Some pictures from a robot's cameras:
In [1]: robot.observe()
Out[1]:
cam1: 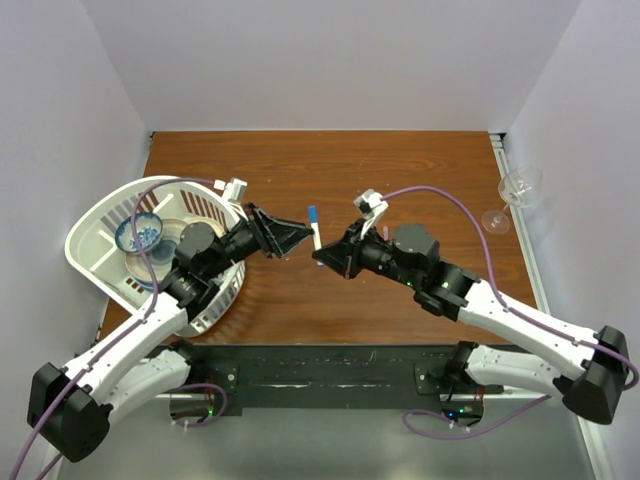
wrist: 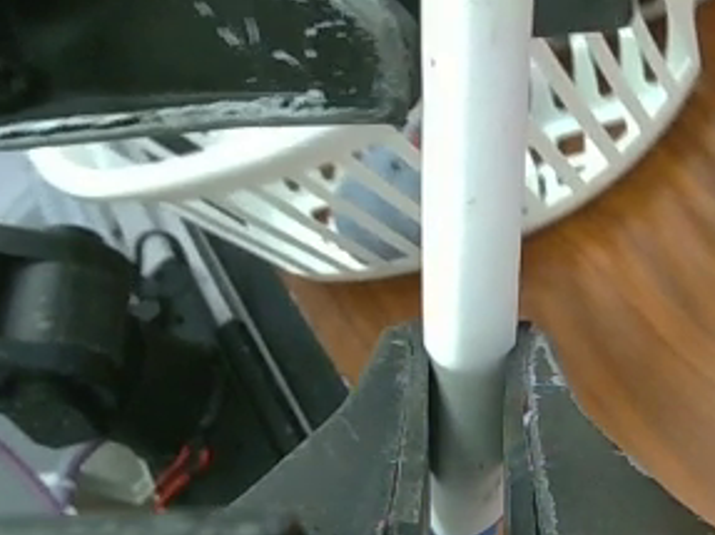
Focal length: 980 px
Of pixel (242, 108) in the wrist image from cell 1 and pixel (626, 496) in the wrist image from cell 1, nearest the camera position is pixel (626, 496) in the wrist image from cell 1.
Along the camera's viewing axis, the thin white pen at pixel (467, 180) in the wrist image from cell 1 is 11.5 cm out.
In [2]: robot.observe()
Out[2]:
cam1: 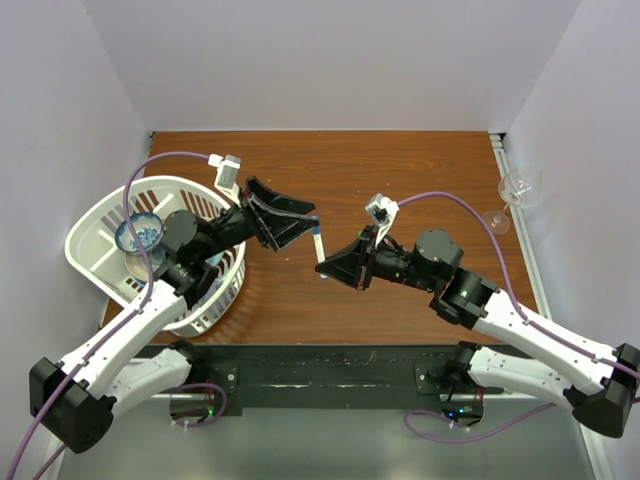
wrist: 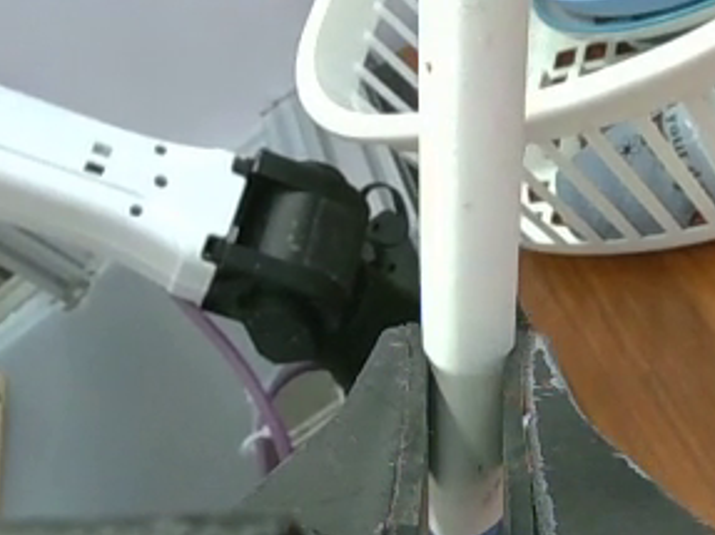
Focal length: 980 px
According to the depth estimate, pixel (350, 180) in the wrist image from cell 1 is 43.9 cm from the camera.
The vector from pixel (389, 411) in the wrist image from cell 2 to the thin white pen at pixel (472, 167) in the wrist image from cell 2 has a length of 3.0 cm.
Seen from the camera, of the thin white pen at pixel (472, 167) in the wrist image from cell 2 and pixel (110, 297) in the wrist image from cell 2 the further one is pixel (110, 297) in the wrist image from cell 2.
